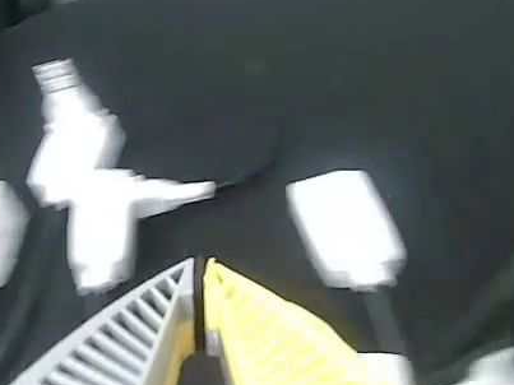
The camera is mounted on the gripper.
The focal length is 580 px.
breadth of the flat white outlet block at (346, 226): 0.043 m.
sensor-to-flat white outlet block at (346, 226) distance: 0.247 m.
